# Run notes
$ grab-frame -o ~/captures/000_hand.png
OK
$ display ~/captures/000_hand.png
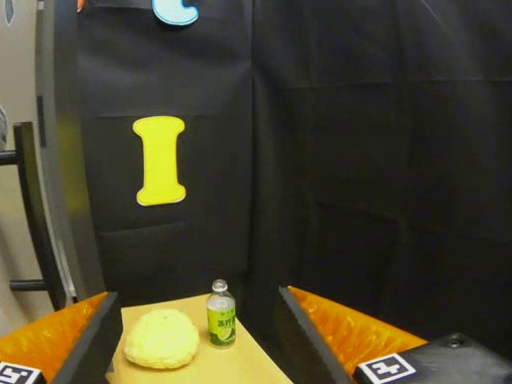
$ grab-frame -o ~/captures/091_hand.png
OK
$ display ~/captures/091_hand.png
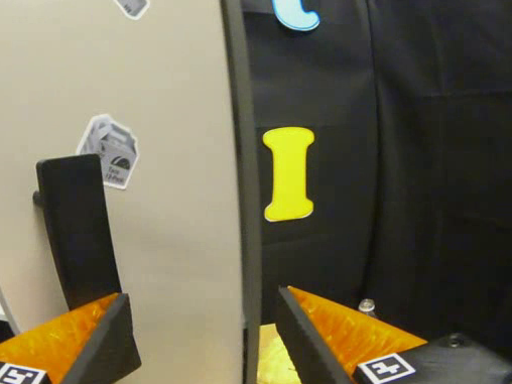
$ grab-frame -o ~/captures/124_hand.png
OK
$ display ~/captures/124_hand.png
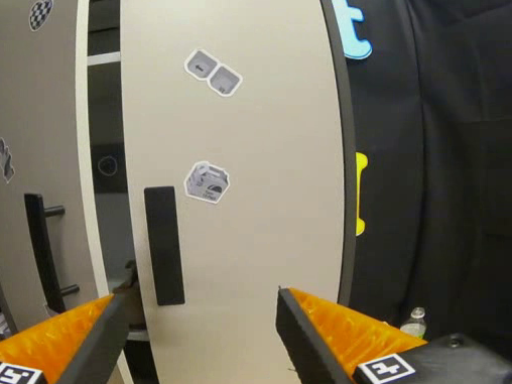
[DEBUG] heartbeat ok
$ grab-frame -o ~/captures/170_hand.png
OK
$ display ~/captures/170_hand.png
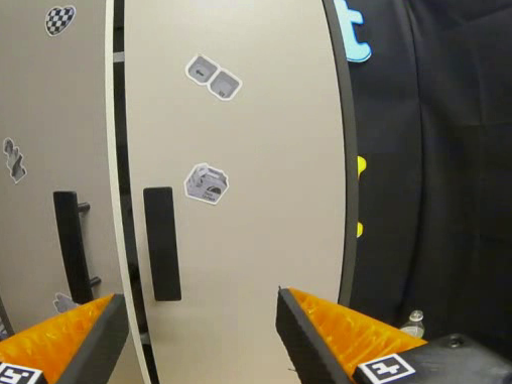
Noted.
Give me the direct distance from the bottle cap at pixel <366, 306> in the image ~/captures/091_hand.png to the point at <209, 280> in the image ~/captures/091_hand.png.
0.448 metres
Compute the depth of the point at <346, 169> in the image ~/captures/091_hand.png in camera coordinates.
1.136 metres
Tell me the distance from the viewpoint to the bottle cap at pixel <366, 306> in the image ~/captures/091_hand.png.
0.637 metres
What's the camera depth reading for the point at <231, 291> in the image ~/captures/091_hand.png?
0.370 metres
